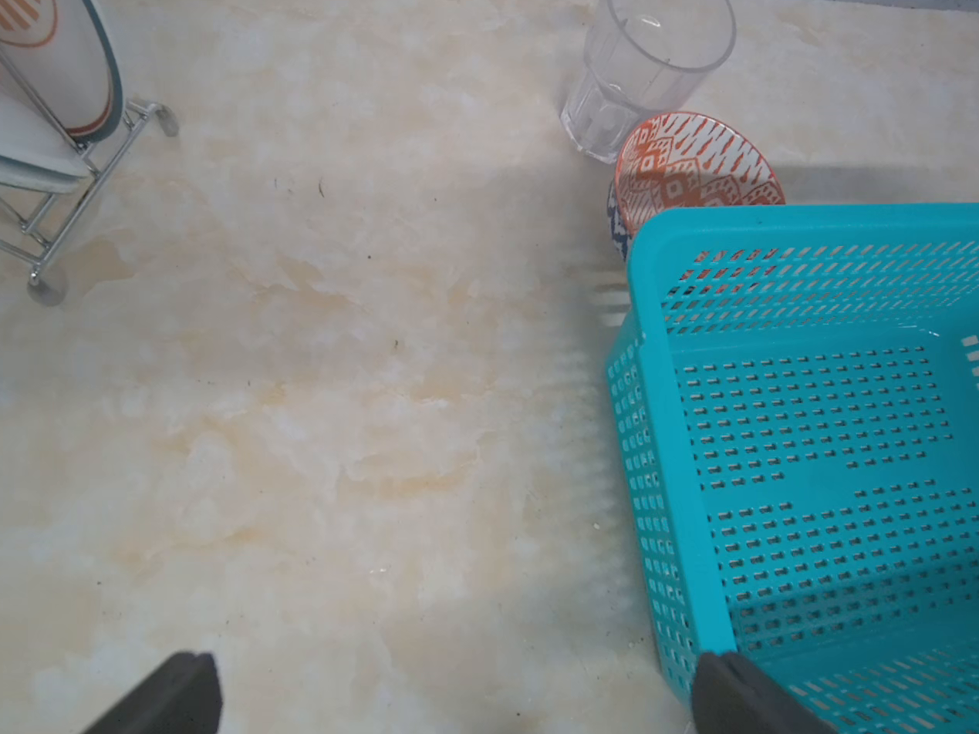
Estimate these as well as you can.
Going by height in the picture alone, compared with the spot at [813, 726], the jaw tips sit higher.
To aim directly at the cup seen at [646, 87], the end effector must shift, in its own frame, up.
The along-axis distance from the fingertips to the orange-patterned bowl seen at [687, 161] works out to 0.293 m.
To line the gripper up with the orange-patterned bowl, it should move 0.162 m right and 0.048 m up.
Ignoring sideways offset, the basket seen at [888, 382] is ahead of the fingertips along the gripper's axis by 0.262 m.
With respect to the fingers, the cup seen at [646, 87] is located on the right.
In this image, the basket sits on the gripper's right.
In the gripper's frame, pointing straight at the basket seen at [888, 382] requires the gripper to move down.
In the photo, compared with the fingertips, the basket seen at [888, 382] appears higher.
